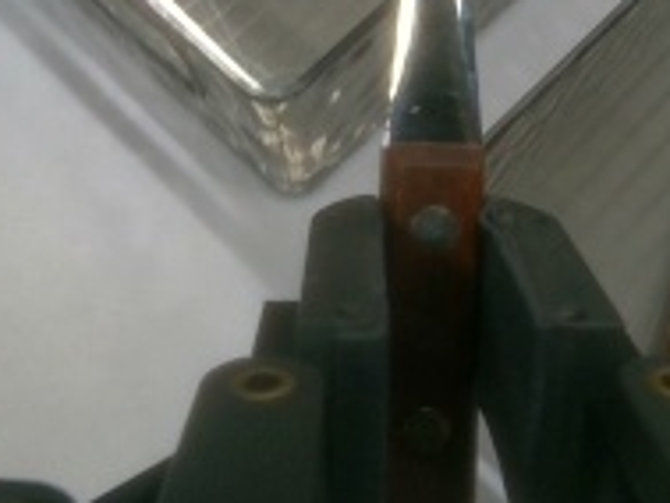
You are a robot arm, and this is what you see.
Compared with the surface at (615, 423), is the surface at (228, 331) closer to the camera?
no
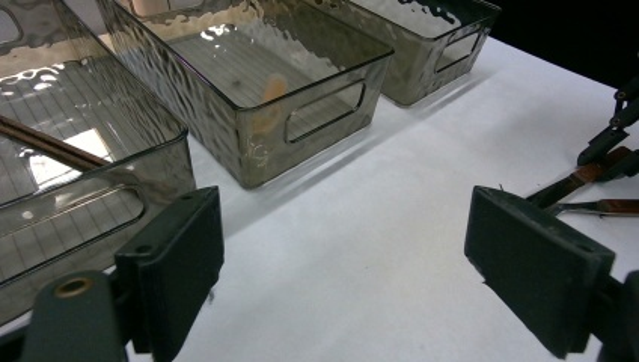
Compared with the surface at (61, 207), is the surface at (70, 311) closer to the camera?
yes
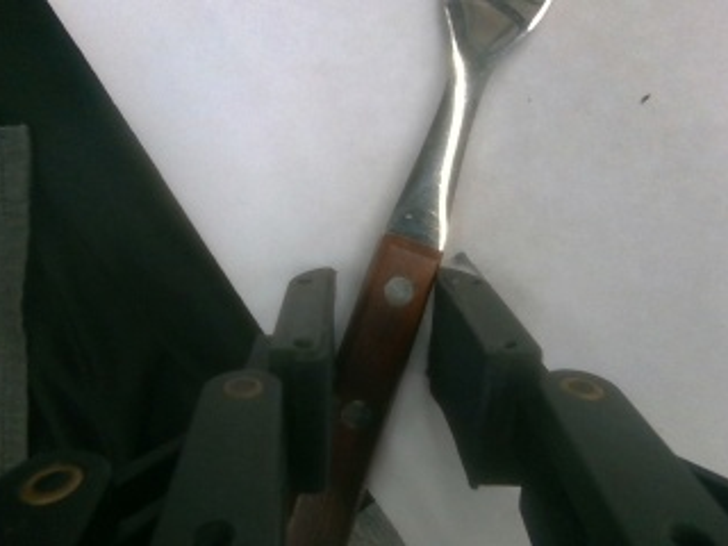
Compared with the surface at (58, 185), is the surface at (415, 265) closer to the camera?
yes
